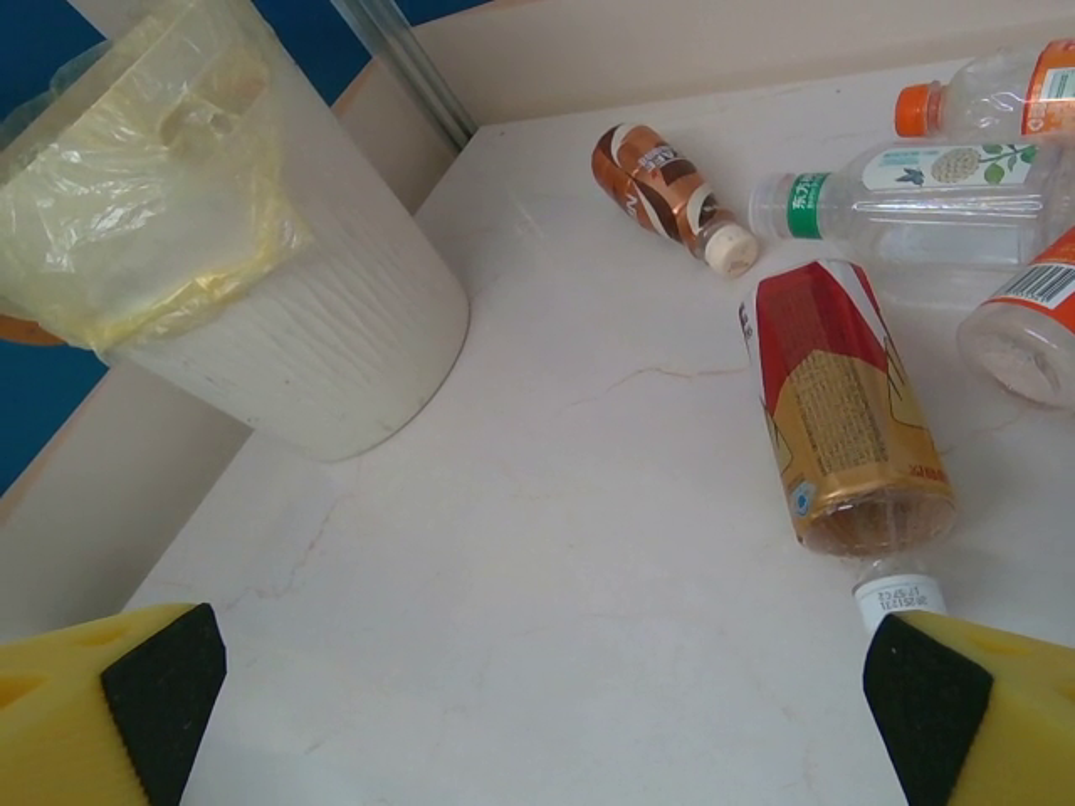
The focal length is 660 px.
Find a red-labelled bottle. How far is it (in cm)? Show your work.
Pixel: (840, 422)
Opposite edges: (780, 470), (924, 419)
Span in pixels = √((924 - 780)² + (470 - 419)²) = 153 px
Real span ≈ 6.3 cm
Distance from the camera = focal length × real span / span in pixels = 660 × 6.3 / 153 = 27.2 cm
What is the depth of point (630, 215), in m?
0.507
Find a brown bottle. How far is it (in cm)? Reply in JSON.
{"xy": [655, 187], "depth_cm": 47.0}
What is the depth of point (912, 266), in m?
0.382
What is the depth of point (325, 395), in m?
0.496
